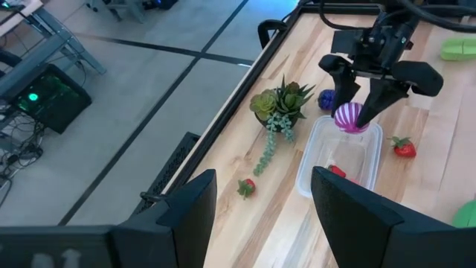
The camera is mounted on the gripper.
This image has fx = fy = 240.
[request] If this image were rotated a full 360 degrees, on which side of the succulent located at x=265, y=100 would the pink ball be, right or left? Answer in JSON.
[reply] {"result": "right"}
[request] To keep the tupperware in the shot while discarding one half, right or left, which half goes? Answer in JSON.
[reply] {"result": "left"}
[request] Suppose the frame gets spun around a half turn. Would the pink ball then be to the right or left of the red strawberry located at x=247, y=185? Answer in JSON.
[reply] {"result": "left"}
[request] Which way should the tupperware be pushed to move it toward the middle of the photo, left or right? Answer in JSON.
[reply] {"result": "left"}
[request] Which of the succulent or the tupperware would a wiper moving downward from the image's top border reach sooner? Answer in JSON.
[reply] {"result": "the succulent"}
